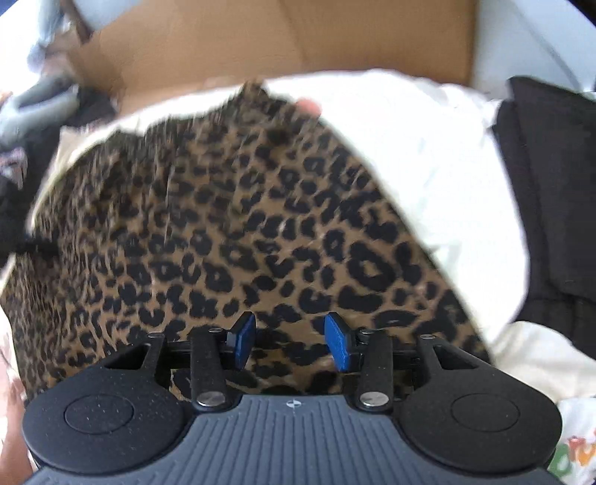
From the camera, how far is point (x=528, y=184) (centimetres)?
16.0 centimetres.
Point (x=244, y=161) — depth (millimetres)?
245 millimetres.
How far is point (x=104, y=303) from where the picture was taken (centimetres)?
20.7 centimetres.
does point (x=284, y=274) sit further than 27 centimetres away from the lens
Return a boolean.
False
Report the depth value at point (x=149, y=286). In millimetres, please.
210 millimetres.
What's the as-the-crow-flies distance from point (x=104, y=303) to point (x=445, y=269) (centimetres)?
28.3 centimetres.
